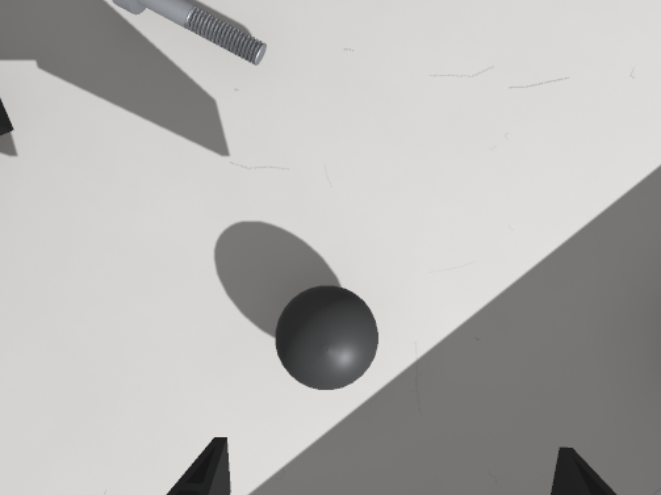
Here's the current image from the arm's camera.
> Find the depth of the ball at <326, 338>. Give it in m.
Roughly 0.21 m.
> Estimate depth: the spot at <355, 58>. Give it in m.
Roughly 0.25 m.
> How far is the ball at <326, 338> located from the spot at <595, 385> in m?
Roughly 0.12 m.
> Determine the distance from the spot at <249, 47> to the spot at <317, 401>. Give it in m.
Roughly 0.15 m.
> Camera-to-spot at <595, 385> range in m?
Roughly 0.25 m.
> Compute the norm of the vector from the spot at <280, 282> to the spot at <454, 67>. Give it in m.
Roughly 0.12 m.
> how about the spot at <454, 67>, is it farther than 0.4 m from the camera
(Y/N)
N.
